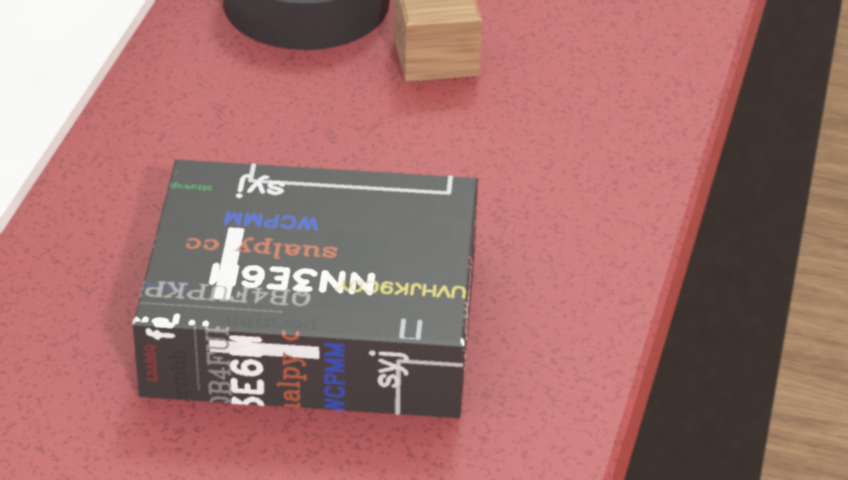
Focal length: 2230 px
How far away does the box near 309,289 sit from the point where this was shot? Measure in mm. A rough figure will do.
The image puts the box near 309,289 at a depth of 610 millimetres.
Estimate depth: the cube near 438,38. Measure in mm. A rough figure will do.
Measured from the camera, the cube near 438,38 is 721 millimetres away.
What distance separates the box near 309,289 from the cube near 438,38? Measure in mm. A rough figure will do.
distance from the box near 309,289 to the cube near 438,38 is roughly 140 millimetres
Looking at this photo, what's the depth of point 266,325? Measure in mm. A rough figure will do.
Point 266,325 sits 599 millimetres from the camera.
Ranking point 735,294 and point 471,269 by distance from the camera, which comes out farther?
From the camera's viewpoint, the farther of point 735,294 and point 471,269 is point 735,294.
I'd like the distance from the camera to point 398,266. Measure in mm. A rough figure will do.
Point 398,266 is at a depth of 618 millimetres.
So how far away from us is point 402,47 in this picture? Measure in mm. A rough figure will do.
The camera sees point 402,47 at a depth of 729 millimetres.
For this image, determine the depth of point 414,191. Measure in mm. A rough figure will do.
Point 414,191 has a depth from the camera of 643 millimetres.
